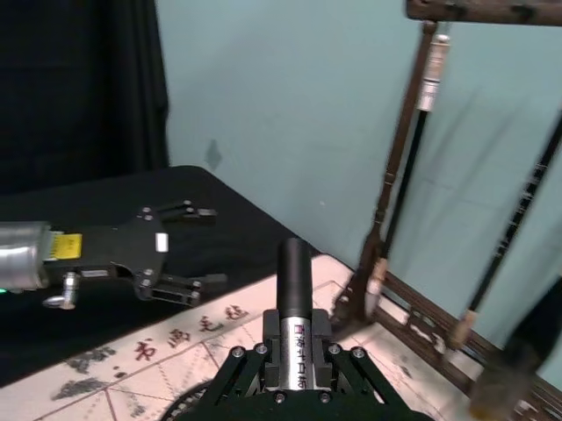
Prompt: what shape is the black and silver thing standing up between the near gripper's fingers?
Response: a slim cylinder

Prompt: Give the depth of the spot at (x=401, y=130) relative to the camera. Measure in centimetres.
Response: That's 26.5cm.

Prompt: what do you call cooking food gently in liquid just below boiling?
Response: simmering

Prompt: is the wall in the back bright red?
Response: no, the wall is a light blue-green.

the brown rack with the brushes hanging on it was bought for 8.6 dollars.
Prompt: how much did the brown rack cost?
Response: 8.6 dollars

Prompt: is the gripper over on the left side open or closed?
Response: it's open, with its fingers spread apart.

